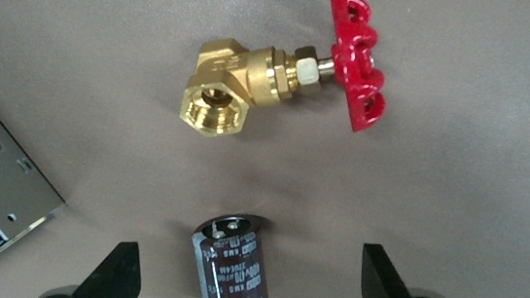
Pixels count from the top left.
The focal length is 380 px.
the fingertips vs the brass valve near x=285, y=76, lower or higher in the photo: lower
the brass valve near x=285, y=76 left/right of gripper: right
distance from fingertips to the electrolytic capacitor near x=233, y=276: 9 mm
